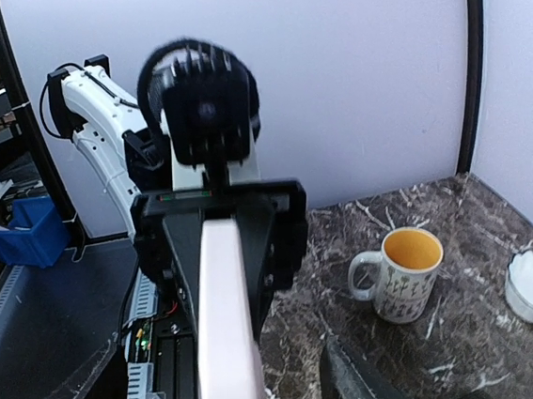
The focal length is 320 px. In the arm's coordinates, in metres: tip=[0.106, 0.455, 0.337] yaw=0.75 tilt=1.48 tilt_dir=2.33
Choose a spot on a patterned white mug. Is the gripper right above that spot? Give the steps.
Patterned white mug: at (399, 275)
Going straight down, the gripper lands at: (224, 359)
Gap right in the picture ≈ 0.192 m
Gap up in the picture ≈ 0.201 m
Picture right, in the arm's axes = (cos(yaw), sin(yaw)) = (cos(0.75), sin(0.75)) = (0.732, 0.682)
Picture up, in the arm's axes = (-sin(yaw), cos(yaw)) = (-0.682, 0.732)
Move = gap right × picture right + gap up × picture up = 0.192 × (0.732, 0.682) + 0.201 × (-0.682, 0.732) = (0.003, 0.278) m
Goal = tip + move = (0.106, 0.455) + (0.003, 0.278) = (0.109, 0.733) m
Length of the move = √(0.003² + 0.278²) = 0.278 m
Lined up (within 0.02 m)? 0.278 ≥ 0.02, so no
